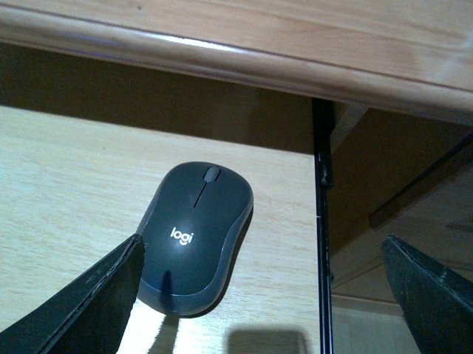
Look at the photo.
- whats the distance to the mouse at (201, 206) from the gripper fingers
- approx. 0.075 metres
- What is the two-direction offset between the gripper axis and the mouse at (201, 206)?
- left 0.028 metres / down 0.028 metres
